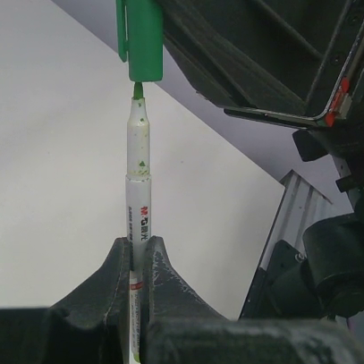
fingertip plane to the stubby green plastic cap at [138, 23] (mm) = 27
